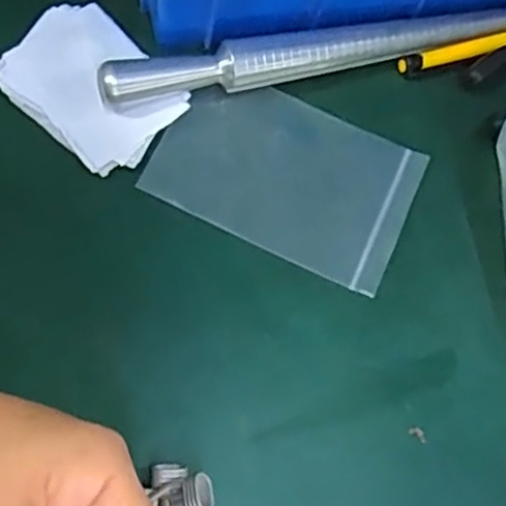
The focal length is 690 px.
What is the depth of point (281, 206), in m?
0.329
